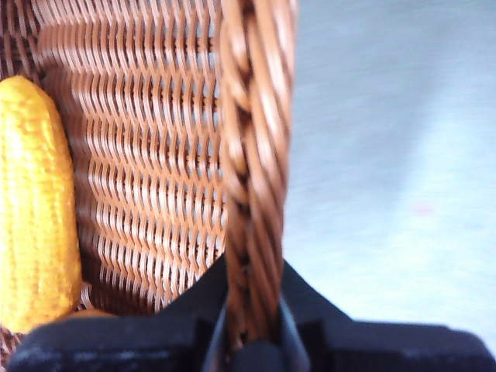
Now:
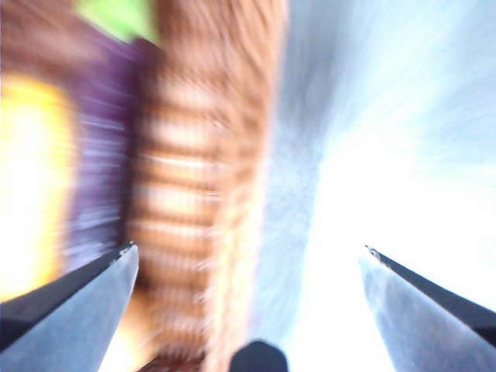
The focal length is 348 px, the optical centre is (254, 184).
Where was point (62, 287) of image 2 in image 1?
on the gripper
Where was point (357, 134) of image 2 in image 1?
out of view
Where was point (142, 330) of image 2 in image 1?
on the gripper
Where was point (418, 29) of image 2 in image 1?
out of view
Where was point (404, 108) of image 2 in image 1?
out of view
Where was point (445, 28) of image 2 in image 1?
out of view
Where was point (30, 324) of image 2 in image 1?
on the gripper
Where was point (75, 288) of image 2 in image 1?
on the gripper
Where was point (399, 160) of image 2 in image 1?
out of view
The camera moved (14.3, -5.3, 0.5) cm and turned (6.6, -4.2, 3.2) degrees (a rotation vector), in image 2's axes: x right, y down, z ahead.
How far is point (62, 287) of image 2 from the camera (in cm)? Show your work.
Same point in image 1: it moves with the camera, so can't triangulate
Depth ≈ 7.4 cm
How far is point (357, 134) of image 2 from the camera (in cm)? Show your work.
Same point in image 1: out of view, so can't triangulate
Depth ≈ 21.3 cm
